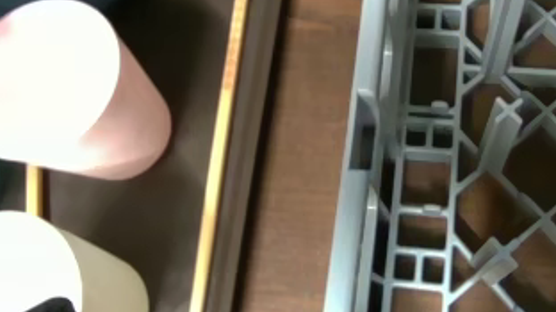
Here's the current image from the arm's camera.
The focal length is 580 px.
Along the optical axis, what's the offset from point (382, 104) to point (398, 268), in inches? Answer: 1.9 in
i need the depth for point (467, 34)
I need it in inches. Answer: 12.0 in
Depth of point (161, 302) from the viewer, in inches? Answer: 12.4 in
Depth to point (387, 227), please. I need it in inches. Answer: 11.0 in
